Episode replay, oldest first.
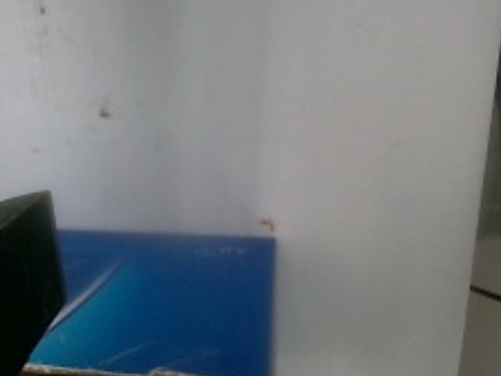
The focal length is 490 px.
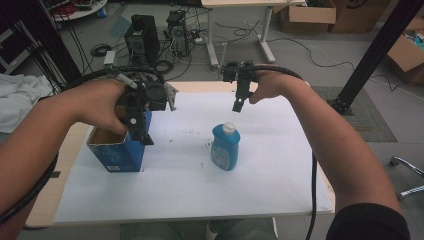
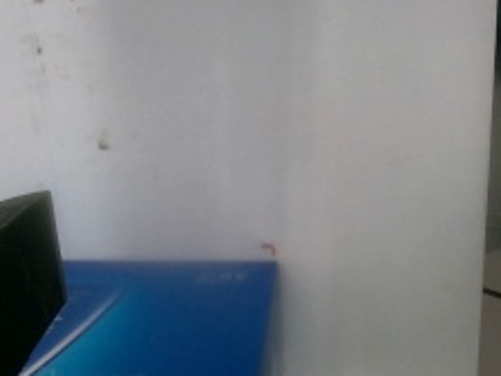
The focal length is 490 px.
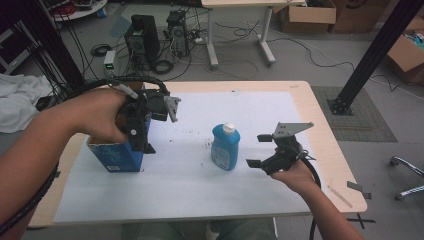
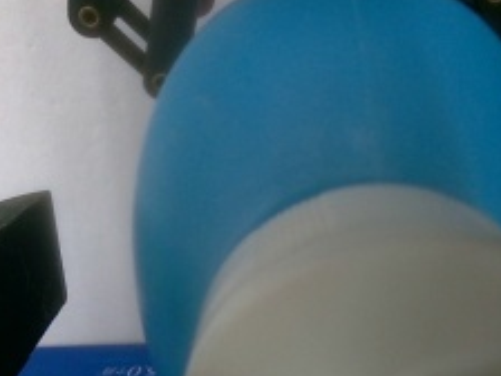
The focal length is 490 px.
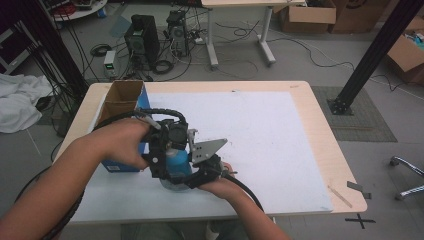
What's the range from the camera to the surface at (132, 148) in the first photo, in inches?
13.3 inches.
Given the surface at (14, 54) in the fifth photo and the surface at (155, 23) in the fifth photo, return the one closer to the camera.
The surface at (155, 23) in the fifth photo.
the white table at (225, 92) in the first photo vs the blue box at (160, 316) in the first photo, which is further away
The white table.
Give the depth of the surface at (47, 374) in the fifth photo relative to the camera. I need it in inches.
10.5 inches.
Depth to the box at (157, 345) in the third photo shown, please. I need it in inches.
9.5 inches.
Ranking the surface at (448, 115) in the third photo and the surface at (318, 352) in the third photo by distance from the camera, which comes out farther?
The surface at (318, 352) in the third photo.
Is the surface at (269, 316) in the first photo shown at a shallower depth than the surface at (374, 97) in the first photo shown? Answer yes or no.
Yes.
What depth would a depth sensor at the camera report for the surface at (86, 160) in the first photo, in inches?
13.5 inches.
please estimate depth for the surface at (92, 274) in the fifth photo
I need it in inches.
11.0 inches.
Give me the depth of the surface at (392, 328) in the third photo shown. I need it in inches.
13.8 inches.
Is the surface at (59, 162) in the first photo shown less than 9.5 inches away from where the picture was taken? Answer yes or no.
No.
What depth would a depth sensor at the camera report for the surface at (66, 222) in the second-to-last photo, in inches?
10.7 inches.
